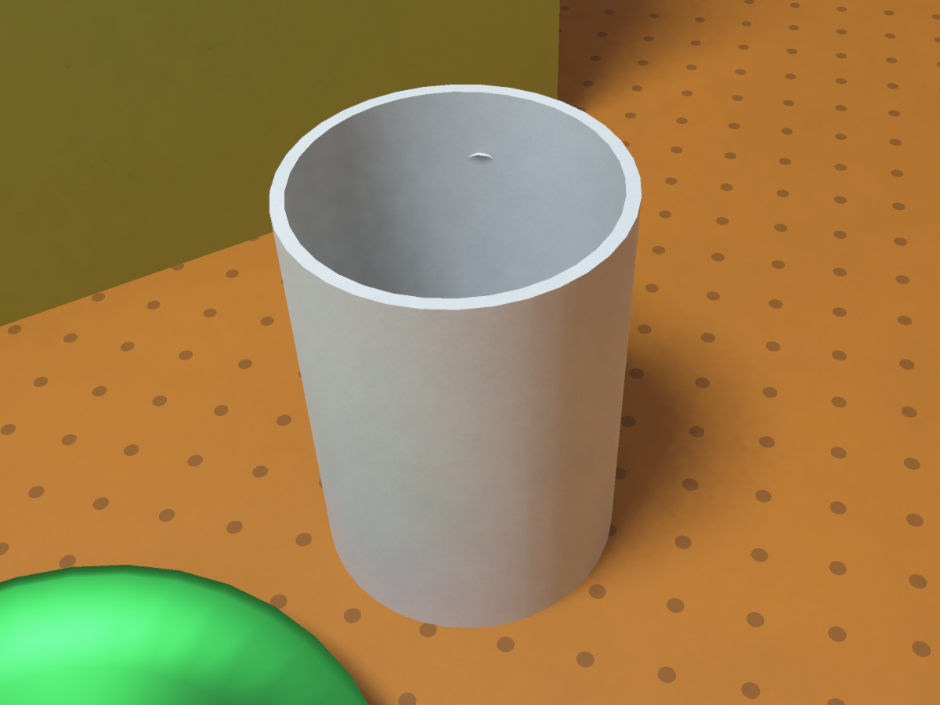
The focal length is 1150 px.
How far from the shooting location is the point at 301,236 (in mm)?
248

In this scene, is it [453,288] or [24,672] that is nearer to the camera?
[24,672]

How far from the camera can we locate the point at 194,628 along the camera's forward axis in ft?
0.864

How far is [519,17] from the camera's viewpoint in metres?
0.386

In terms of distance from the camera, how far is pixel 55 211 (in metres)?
0.346

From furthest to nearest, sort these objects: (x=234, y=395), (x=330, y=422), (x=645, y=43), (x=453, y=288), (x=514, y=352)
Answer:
(x=645, y=43) > (x=234, y=395) > (x=453, y=288) > (x=330, y=422) > (x=514, y=352)

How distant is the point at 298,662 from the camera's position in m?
0.254

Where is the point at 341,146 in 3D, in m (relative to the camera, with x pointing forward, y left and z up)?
(0.253, 0.028, 0.045)

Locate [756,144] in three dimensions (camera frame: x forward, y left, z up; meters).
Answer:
(0.419, -0.105, 0.076)

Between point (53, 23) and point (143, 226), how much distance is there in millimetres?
74

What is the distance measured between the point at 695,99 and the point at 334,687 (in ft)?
0.924

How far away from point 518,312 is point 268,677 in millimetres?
107

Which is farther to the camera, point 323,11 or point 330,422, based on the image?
point 323,11

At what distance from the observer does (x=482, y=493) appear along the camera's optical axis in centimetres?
24.2

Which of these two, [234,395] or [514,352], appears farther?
[234,395]

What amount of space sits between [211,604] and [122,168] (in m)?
0.148

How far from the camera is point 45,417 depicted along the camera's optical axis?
0.333 meters

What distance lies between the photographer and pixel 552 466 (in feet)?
0.800

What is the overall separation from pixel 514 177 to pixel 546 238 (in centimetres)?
1.8

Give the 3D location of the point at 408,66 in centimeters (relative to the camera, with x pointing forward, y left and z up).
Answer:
(37.6, 2.0, 9.4)

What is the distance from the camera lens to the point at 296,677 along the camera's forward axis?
252 millimetres

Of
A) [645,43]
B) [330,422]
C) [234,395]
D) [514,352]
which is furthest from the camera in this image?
[645,43]

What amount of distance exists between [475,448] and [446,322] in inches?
1.40
